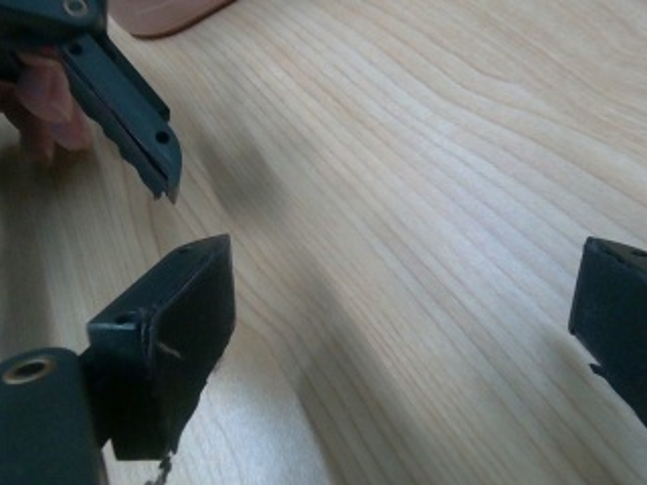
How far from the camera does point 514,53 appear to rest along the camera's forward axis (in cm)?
16.2

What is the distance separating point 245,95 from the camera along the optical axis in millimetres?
191

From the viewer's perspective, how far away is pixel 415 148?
0.15 metres

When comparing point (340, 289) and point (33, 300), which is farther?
point (33, 300)

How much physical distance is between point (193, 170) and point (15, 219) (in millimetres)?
77

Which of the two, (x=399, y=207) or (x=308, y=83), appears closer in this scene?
(x=399, y=207)

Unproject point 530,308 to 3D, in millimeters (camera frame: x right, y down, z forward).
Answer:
(55, 17, 112)

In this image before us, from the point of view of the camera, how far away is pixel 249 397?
0.12 m

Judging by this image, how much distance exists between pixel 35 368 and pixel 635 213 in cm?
14.0

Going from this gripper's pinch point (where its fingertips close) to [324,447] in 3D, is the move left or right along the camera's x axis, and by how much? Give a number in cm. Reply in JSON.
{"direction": "left", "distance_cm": 1.8}

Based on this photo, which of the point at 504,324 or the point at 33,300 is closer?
the point at 504,324

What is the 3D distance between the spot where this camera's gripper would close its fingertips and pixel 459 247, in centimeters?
2.7

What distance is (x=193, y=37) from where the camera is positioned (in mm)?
226

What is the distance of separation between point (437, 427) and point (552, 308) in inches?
1.69

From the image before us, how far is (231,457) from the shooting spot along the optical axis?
0.373 ft

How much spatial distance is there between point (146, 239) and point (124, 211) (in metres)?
0.02

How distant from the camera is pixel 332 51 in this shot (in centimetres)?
19.1

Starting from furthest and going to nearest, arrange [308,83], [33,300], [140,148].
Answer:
[308,83], [33,300], [140,148]

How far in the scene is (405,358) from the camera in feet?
0.38

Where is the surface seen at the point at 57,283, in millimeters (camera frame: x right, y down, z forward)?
(-93, 15, 162)

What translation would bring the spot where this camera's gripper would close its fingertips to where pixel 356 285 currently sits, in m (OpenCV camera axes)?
(-0.008, 0.006, 0.018)

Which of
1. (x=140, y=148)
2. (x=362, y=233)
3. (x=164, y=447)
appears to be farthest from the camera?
(x=362, y=233)

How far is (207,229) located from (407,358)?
83 mm

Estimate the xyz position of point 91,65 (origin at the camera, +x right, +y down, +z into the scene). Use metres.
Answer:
(-0.055, -0.042, 0.109)

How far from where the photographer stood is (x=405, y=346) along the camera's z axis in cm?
11.6

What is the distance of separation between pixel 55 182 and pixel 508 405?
0.629ft

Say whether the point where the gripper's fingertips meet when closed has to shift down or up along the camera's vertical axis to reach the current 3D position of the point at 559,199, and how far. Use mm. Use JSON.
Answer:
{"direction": "up", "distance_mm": 19}
